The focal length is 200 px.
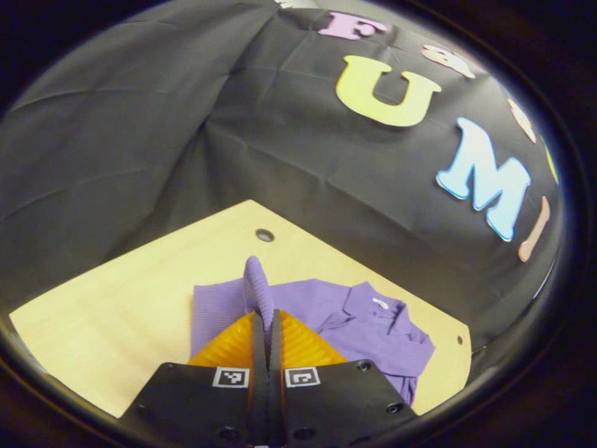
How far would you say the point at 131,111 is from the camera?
0.364 metres

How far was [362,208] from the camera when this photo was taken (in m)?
0.606

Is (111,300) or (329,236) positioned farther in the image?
(329,236)

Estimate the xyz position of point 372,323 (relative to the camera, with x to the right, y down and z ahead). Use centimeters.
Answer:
(18.1, 25.5, 38.3)

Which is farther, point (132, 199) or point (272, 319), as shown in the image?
point (132, 199)

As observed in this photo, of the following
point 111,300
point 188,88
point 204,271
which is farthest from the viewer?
point 188,88

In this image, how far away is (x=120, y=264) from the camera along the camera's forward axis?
0.245 metres

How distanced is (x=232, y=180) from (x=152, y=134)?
1.312 feet

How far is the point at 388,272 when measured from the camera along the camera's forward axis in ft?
2.089

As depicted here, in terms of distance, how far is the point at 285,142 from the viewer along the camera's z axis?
627mm

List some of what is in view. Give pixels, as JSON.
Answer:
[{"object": "sleeve cuff", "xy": [257, 287]}]

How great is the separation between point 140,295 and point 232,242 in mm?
262

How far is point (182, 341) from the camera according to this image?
202mm

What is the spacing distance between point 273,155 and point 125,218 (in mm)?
693

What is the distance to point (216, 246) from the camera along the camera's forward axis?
415 millimetres

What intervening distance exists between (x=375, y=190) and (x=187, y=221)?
36.35 inches

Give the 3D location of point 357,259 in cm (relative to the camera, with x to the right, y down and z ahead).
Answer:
(20.8, 13.6, 66.4)

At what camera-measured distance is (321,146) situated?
588mm
